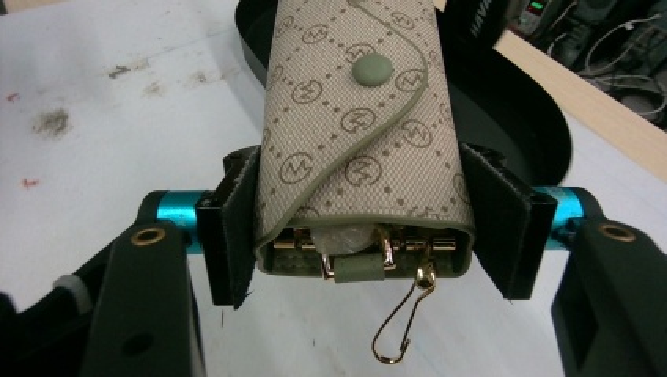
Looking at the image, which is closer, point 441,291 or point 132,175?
point 441,291

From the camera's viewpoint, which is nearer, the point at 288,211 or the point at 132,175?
the point at 288,211

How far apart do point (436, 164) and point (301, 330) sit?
0.121m

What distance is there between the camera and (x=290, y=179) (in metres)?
0.092

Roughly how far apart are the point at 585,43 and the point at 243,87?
1.281 metres

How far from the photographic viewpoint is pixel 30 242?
201 millimetres

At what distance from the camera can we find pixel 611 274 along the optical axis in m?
0.061

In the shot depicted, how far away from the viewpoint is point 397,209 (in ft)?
0.286

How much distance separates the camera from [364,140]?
95 mm

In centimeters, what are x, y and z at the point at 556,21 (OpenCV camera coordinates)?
(73.2, -54.9, 111.3)

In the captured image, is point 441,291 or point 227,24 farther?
point 227,24

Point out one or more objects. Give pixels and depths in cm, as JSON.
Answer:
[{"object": "beige patterned wallet", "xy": [357, 118], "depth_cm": 9.8}]

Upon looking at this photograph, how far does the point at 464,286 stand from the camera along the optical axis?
0.610 feet

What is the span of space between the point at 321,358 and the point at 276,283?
0.149 ft

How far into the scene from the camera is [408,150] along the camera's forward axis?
3.73 inches

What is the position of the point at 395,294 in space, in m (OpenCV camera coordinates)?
(0.034, 0.057, 0.184)

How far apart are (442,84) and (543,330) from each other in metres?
0.143

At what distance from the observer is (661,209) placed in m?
0.211
